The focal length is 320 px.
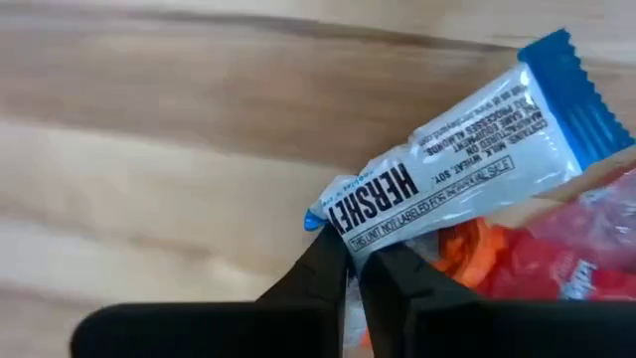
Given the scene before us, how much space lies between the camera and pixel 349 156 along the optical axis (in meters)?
0.11

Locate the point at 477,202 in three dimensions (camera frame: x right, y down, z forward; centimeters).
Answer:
(3.9, 0.6, 8.2)

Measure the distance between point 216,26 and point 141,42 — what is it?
25 millimetres

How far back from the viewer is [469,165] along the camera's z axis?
0.08m

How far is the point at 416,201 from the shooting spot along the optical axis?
0.276 ft

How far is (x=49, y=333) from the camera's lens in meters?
0.17

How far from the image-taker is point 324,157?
0.11 meters

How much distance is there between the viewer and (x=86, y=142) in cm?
11.5

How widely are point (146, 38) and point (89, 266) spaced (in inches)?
4.24

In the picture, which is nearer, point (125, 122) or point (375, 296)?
point (375, 296)

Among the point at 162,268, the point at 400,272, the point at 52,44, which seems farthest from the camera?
the point at 162,268

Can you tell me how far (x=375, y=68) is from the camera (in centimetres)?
9.3

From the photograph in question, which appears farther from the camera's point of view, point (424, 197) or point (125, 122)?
point (125, 122)

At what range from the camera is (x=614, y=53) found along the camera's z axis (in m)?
0.09

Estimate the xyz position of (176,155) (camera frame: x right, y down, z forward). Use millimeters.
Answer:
(-52, -8, 114)

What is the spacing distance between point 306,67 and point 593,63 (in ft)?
0.26

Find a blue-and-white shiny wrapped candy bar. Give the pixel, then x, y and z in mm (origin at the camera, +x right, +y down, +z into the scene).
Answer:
(467,164), at (35, -4, 79)

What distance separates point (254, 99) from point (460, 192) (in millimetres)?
66
